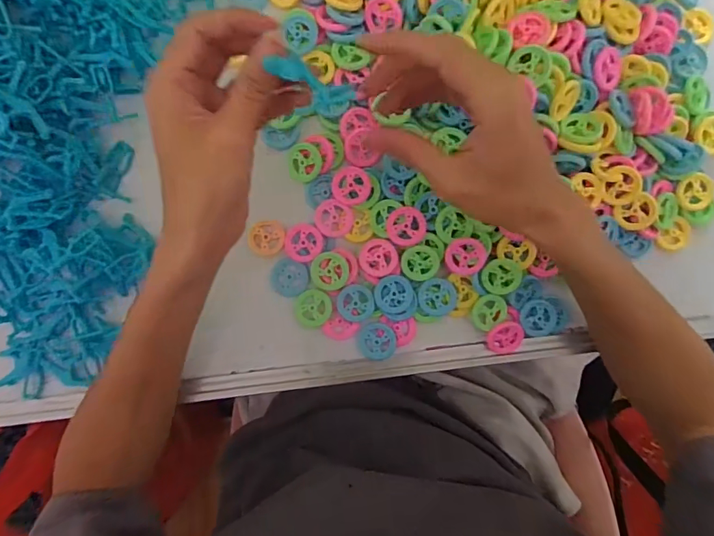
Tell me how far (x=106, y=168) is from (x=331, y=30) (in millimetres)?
202

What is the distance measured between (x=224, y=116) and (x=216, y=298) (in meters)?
0.219

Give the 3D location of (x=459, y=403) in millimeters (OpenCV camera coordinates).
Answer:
(111, 147, 500)

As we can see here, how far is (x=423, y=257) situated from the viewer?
1.175ft

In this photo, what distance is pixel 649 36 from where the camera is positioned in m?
0.357

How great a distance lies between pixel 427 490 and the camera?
0.438 m

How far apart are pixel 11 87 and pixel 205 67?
15.5cm

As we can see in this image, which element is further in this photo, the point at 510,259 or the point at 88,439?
the point at 510,259

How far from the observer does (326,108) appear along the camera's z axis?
357mm

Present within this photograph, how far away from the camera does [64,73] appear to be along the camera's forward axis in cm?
33.3

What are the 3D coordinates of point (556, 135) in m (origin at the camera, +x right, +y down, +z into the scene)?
(0.147, -0.098, 0.341)

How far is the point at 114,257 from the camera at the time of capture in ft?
1.109

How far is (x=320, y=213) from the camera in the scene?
36.0 centimetres

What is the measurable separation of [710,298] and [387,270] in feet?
0.899

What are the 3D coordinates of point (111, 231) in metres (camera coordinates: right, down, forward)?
(-0.183, -0.027, 0.345)

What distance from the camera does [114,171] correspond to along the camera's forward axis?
354 millimetres

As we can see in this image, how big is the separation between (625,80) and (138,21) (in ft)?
1.215

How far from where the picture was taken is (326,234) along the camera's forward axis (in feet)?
1.183

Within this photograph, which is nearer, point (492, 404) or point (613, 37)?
point (613, 37)

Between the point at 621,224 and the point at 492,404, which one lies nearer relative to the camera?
the point at 621,224

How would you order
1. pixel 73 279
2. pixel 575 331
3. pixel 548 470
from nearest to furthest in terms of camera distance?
pixel 73 279
pixel 575 331
pixel 548 470

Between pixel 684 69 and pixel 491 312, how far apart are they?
0.249 metres

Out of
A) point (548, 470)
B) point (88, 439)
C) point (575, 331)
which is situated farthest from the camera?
point (548, 470)
